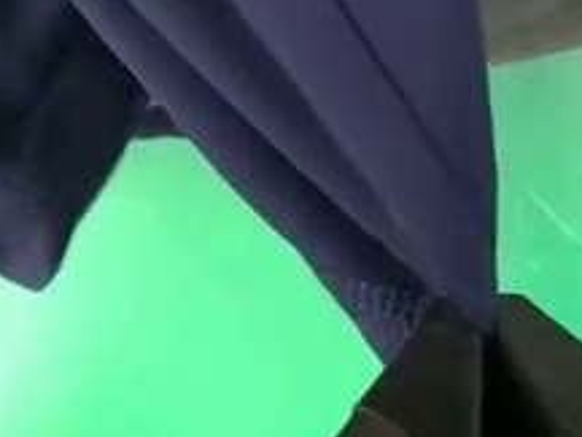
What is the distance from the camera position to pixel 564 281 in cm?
27.8

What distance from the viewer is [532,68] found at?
0.251 meters

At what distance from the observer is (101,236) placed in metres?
0.309

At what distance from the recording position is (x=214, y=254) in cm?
30.2

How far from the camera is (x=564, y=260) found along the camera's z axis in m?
0.275

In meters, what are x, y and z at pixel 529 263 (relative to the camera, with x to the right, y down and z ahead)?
(0.078, 0.014, 0.278)

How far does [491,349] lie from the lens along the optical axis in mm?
87

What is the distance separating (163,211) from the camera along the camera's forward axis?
0.299m

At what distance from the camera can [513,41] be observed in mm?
161

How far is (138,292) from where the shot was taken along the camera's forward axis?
0.316 meters

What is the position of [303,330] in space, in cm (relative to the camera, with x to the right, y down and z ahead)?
(0.5, 3.9, 30.8)

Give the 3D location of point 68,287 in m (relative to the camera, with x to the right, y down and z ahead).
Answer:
(-0.078, 0.024, 0.322)
